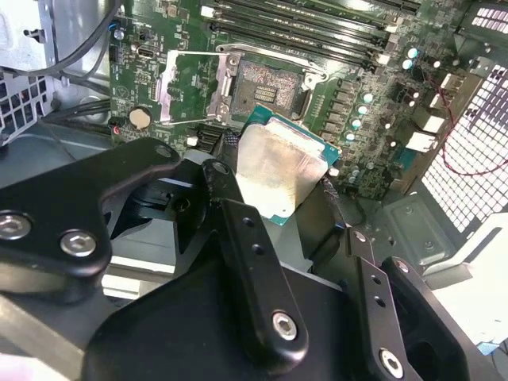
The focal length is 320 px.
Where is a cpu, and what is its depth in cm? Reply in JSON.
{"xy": [278, 170], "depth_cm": 14.4}
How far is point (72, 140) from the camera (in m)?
0.321
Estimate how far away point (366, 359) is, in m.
0.065
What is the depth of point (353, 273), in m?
0.094
